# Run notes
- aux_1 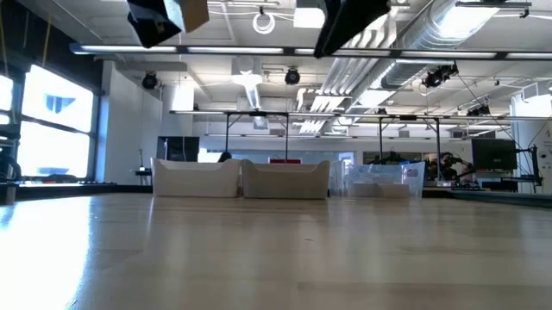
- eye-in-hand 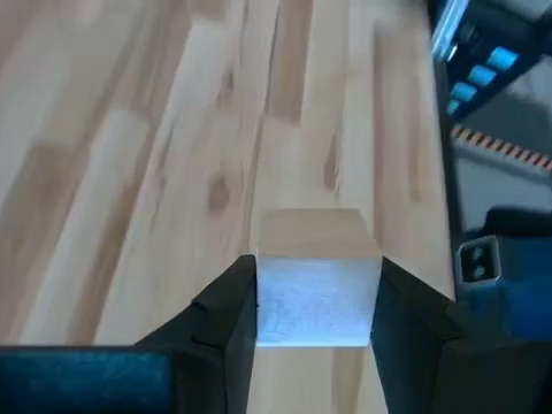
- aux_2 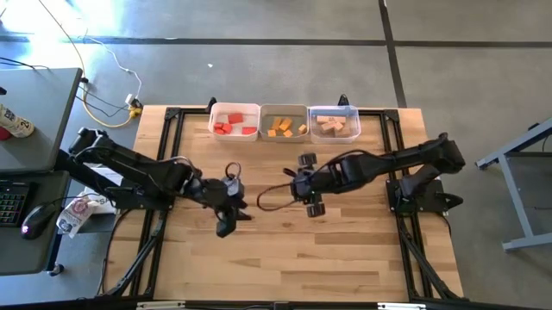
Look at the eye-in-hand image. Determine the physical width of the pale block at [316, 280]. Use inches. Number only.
1.2
